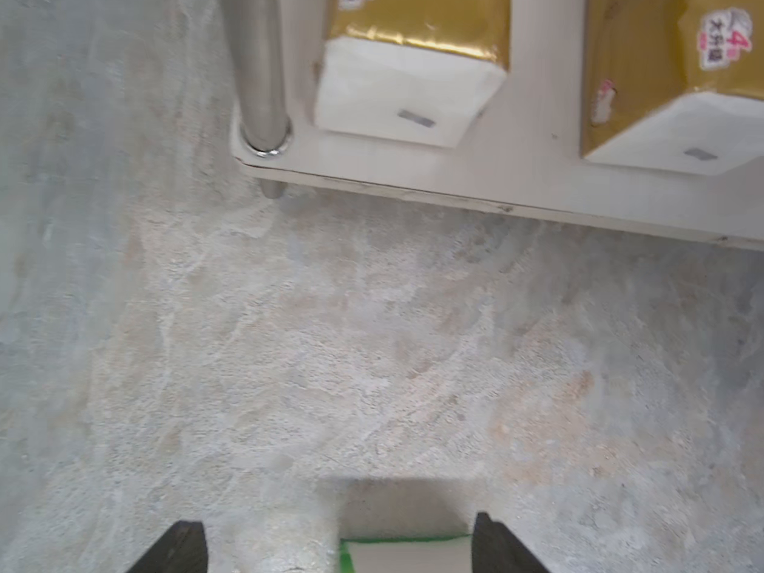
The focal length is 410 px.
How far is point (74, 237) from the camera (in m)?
0.28
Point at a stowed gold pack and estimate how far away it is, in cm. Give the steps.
Pixel: (415, 61)
Opposite edges: (331, 15), (509, 38)
Size in pixels = √((509 − 331)² + (38 − 15)²) = 179 px
True size ≈ 7.4 cm
Depth = focal length × true size / size in pixels = 410 × 7.4 / 179 = 16.9 cm
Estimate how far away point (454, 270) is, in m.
0.30
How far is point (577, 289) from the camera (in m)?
0.30
